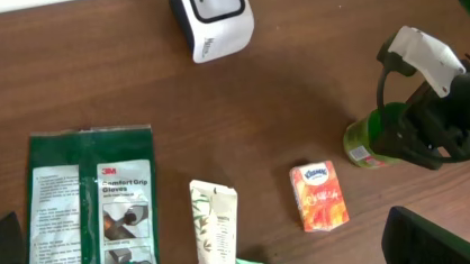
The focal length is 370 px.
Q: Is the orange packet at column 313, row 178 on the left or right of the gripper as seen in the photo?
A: My answer: right.
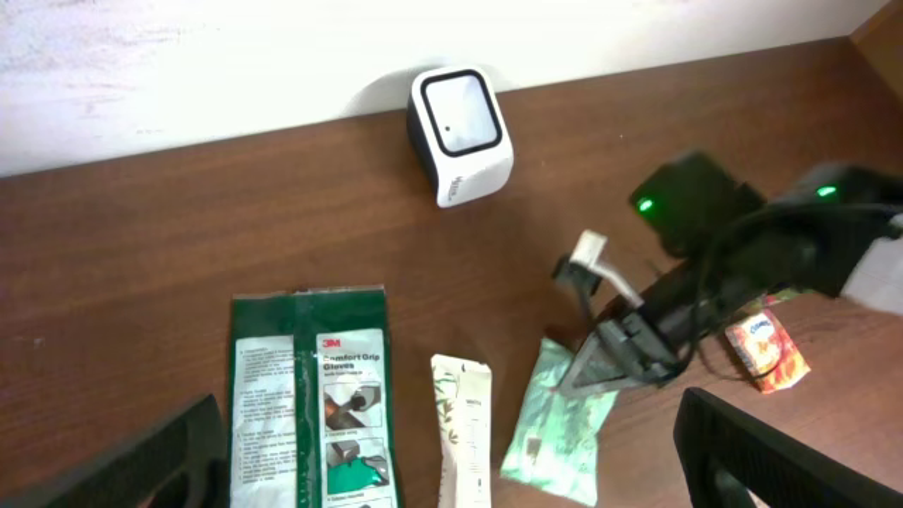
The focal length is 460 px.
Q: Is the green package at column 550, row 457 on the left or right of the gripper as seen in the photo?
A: My answer: right.
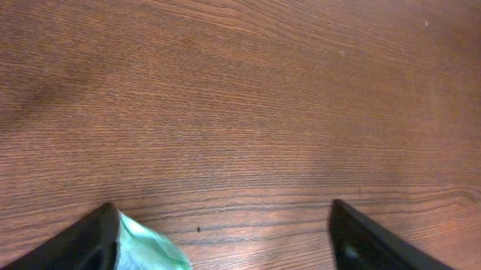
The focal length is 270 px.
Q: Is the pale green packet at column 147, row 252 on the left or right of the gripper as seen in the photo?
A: My answer: left.
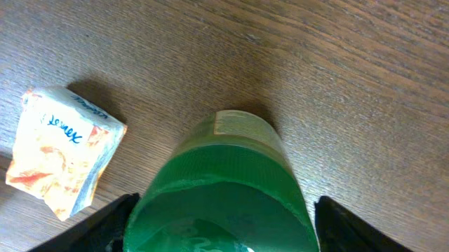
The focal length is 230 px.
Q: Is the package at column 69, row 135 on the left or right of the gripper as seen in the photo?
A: My answer: left.
